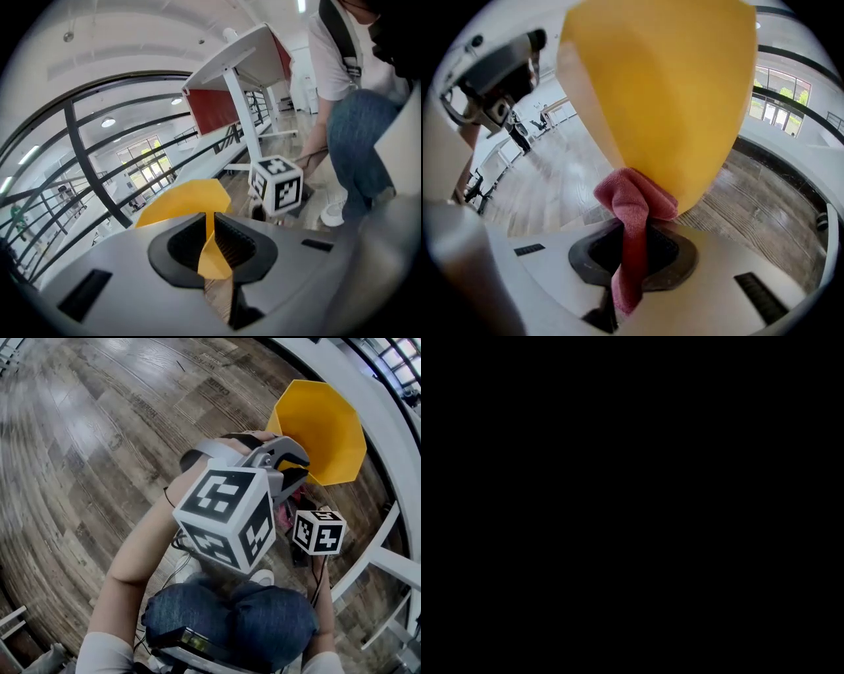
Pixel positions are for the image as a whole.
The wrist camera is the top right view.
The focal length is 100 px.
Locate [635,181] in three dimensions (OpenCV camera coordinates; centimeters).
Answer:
(0.1, 1.2, 9.7)

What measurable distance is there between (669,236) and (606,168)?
388 millimetres

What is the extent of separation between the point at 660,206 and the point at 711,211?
0.629ft

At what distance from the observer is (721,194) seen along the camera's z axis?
0.21 metres

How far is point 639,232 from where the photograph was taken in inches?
3.01

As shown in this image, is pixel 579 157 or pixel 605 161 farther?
pixel 579 157

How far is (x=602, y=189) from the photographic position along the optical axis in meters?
0.10

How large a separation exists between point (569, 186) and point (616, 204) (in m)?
0.41

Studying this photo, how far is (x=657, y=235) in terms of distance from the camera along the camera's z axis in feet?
0.23

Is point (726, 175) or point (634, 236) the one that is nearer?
point (634, 236)

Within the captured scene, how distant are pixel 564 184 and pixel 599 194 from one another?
17.14 inches

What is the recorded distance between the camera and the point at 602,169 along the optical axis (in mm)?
419

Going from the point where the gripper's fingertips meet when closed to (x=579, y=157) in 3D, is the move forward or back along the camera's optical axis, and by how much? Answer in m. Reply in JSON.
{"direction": "forward", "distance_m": 0.472}

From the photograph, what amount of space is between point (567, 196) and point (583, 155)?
0.29 metres

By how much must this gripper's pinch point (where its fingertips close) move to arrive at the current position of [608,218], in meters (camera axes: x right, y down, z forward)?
(-0.066, 0.084, 0.146)

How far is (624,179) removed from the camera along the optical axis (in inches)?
3.81

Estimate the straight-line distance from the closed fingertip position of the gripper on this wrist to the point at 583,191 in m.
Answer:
0.32

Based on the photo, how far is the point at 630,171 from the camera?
0.10 m

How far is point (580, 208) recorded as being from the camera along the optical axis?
11.62 inches

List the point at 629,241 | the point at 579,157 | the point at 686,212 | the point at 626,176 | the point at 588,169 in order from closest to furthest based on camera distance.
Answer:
the point at 629,241, the point at 626,176, the point at 686,212, the point at 588,169, the point at 579,157

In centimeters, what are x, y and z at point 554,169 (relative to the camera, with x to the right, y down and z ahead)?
(-54.4, 0.6, 56.6)

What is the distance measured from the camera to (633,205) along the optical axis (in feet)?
0.29

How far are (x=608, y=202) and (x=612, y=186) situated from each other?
0.76 inches

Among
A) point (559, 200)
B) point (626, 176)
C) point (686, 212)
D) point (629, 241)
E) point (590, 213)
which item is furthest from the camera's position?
point (559, 200)

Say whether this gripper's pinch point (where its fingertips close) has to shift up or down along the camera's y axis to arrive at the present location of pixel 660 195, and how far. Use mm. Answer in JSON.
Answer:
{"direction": "up", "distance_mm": 25}

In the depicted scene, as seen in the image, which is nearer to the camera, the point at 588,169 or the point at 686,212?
the point at 686,212

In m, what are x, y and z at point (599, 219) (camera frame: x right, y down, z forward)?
(-0.099, 0.145, 0.256)
